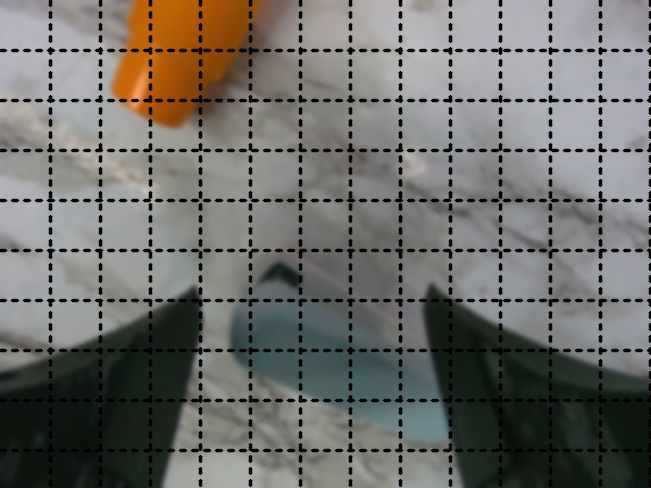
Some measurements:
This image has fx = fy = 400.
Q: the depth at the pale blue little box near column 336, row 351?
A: 13.3 centimeters
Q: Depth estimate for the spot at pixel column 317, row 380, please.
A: 13.8 centimeters
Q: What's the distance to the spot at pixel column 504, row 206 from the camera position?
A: 16.6 centimeters
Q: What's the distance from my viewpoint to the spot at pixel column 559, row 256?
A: 17.6 centimeters
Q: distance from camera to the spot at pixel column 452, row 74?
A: 14.6 centimeters
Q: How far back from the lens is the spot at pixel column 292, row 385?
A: 13.8 centimeters
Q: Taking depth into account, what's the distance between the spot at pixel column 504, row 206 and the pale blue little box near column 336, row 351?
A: 9.4 centimeters
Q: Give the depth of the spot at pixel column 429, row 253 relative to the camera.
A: 17.3 centimeters
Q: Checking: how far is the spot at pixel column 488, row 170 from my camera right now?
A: 16.0 centimeters
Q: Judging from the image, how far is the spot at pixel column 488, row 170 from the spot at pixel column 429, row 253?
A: 4.2 centimeters
